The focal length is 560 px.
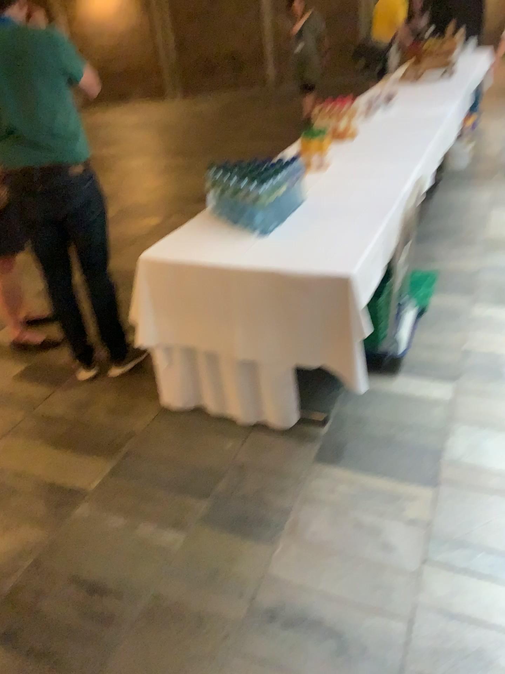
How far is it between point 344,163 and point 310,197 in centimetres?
42

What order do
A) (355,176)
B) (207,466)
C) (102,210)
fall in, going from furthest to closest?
1. (102,210)
2. (355,176)
3. (207,466)

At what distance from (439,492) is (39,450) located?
1546mm

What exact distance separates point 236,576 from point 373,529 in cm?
45

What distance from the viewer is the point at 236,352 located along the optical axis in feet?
7.54

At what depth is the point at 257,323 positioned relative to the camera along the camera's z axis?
7.07ft

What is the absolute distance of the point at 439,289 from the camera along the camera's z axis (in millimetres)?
2895

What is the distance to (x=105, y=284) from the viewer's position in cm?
266

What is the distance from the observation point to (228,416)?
7.75 feet

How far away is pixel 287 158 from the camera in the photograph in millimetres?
2240

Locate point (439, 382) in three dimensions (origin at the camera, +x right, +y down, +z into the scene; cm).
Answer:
(78, 22, 233)

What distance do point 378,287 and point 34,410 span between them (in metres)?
1.60

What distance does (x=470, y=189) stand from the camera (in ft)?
13.7

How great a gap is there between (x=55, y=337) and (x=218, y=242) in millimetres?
1325

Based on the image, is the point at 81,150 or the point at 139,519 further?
the point at 81,150

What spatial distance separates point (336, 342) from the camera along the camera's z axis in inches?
82.6

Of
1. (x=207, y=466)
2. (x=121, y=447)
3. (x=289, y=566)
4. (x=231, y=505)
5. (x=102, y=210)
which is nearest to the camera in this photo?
(x=289, y=566)

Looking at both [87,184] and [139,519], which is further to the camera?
[87,184]

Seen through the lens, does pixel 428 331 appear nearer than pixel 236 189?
No

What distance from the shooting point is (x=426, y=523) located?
177cm

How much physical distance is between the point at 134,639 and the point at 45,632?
0.28 meters

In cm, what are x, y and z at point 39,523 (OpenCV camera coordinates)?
(-74, 68, 197)

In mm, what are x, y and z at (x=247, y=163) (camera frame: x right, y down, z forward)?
(-17, -686, 2311)
